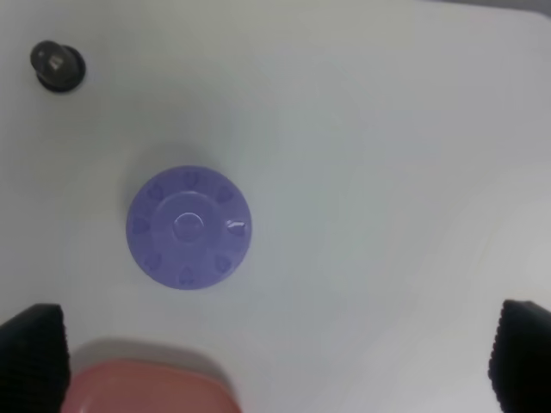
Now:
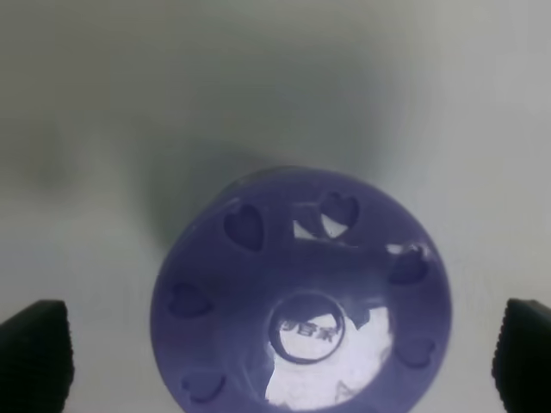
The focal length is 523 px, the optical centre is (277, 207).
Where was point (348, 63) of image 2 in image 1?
[199, 134]
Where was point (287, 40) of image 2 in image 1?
[169, 131]
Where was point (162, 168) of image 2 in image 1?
[124, 200]
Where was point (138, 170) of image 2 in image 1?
[113, 203]
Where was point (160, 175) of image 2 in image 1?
[123, 203]
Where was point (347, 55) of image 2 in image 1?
[198, 131]
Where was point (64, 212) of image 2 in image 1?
[82, 230]
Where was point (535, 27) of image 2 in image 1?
[281, 99]
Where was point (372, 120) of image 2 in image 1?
[217, 156]
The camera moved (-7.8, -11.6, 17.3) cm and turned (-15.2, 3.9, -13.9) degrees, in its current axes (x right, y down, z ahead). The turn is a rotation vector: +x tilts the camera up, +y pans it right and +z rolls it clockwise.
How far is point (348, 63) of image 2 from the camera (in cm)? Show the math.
Same point in image 1: (199, 134)
Lens distortion: small
Without the rotation = (199, 134) rotated by (15.2, -3.9, 13.9) degrees = (194, -41)
Parallax in x = 194 - 348 = -154 px
Pixels from centre = 194 - 277 = -83 px
Depth = (focal length · move right - pixels from centre · move ahead) / parallax = (523 · (-7.8) - (-83) · 17.3) / (-154) = (-4079.4 - (-1435.9)) / (-154) = -2643.5 / (-154) = 17.2 cm
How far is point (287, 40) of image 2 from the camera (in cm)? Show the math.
Same point in image 1: (169, 131)
Lens distortion: small
Without the rotation = (169, 131) rotated by (15.2, -3.9, 13.9) degrees = (162, -53)
Parallax in x = 162 - 287 = -125 px
Pixels from centre = 162 - 277 = -115 px
Depth = (focal length · move right - pixels from centre · move ahead) / parallax = (523 · (-7.8) - (-115) · 17.3) / (-125) = (-4079.4 - (-1989.5)) / (-125) = -2089.9 / (-125) = 16.7 cm
